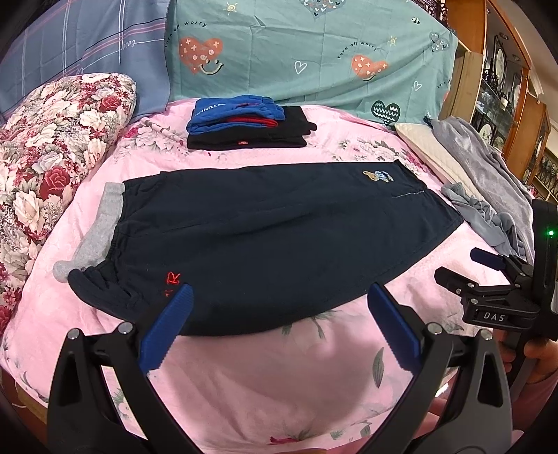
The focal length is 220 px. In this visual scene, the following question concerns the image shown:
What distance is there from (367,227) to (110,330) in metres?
0.351

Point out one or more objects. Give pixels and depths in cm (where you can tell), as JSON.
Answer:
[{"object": "grey cuff", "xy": [101, 224], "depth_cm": 21.0}, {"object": "wooden cabinet", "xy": [506, 87]}, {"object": "floral pillow", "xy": [52, 140]}]

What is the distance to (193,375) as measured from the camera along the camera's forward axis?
0.128 meters

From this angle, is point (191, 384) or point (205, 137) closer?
point (191, 384)

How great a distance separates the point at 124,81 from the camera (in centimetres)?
39.2

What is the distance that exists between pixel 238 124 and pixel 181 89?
37.0cm

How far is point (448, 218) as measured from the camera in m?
0.352

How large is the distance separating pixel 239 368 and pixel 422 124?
100.6 cm

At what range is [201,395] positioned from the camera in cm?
11.6

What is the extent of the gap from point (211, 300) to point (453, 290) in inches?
8.99

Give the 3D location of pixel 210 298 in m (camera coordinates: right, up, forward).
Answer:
(-0.064, -0.071, 0.186)

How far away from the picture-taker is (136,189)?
11.08 inches

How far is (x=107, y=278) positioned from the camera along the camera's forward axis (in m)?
0.166

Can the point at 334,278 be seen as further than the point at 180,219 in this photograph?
No

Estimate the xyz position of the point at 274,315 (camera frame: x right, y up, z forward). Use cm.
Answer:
(-0.4, -8.5, 18.3)

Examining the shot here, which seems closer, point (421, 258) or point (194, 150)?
point (421, 258)

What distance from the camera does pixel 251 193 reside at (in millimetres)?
326

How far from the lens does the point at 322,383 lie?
0.135 metres
